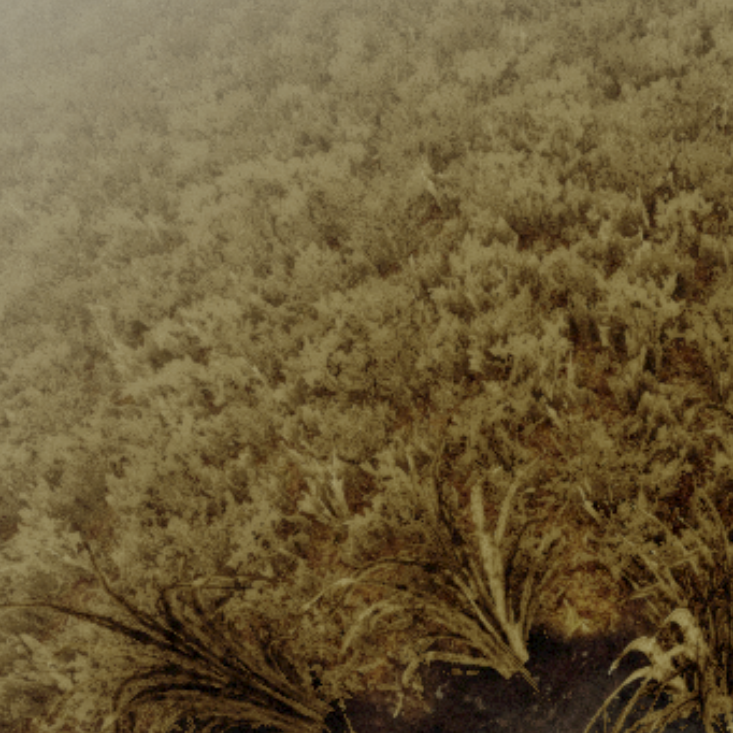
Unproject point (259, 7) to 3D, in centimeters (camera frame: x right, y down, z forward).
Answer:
(-149, -540, 1143)

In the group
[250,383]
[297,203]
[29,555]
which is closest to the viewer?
[29,555]

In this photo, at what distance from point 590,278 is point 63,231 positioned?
623 cm

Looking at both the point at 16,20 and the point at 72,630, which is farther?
the point at 16,20

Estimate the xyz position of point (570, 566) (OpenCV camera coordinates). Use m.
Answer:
(1.24, 1.22, 3.93)

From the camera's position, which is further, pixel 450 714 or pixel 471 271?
pixel 471 271

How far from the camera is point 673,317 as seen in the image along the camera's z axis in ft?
14.1

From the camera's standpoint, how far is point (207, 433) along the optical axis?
5.61 metres

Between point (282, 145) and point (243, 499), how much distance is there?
485 centimetres

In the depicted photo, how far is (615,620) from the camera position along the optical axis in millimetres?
3611

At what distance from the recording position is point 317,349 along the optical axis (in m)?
5.62

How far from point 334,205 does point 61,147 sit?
19.6ft

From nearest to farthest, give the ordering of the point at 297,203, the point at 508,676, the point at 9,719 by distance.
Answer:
1. the point at 508,676
2. the point at 9,719
3. the point at 297,203

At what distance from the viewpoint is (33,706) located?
4.68m

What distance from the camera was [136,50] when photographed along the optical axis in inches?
514

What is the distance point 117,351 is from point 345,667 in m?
3.95

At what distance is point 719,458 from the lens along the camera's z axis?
3.43 meters

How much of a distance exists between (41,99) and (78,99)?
0.79 m

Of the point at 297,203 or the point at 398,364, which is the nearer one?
the point at 398,364

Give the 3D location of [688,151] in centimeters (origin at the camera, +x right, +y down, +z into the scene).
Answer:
(281, -186, 572)

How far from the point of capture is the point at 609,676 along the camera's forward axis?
3448mm

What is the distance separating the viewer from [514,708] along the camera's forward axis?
3.54 metres

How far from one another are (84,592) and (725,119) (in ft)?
21.6
